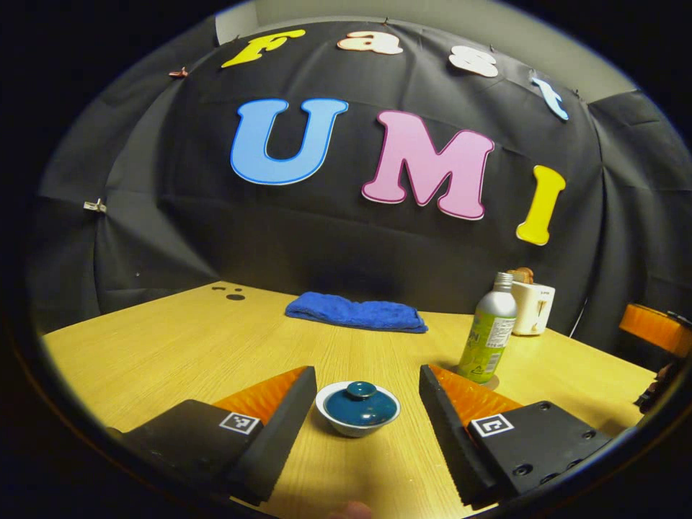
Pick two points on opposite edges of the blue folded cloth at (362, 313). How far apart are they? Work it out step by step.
Actual size ~ 31.3 cm
Endpoints: (288, 304), (424, 321)
Apparent size = sqrt((424 - 288)**2 + (321 - 304)**2) = 137 px
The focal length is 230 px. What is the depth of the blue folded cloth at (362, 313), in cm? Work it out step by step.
Distance from the camera = focal length * actual size / apparent size = 230 * 31.3 / 137 = 52.5 cm
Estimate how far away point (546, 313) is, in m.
0.48
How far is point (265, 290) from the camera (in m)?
0.65
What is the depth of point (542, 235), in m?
0.60
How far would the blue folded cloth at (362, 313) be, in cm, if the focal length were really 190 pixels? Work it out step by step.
Distance from the camera = focal length * actual size / apparent size = 190 * 31.3 / 137 = 43.4 cm
